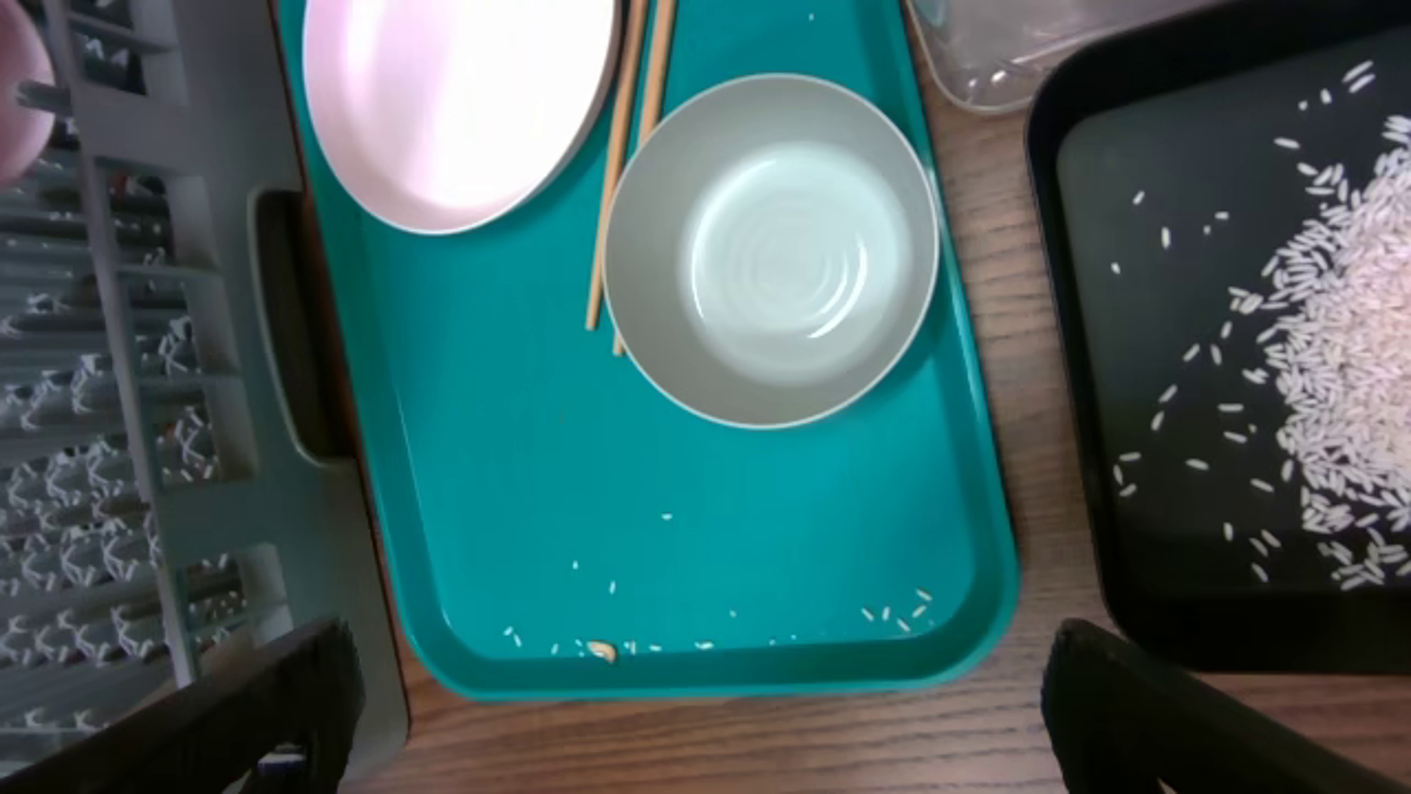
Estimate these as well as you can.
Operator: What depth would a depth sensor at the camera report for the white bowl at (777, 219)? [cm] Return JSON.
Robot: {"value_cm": 28.3}
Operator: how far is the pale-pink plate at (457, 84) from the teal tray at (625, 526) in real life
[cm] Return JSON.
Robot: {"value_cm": 22.8}
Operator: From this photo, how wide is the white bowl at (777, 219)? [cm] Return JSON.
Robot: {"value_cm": 11.7}
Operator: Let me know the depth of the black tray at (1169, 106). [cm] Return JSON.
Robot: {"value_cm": 23.0}
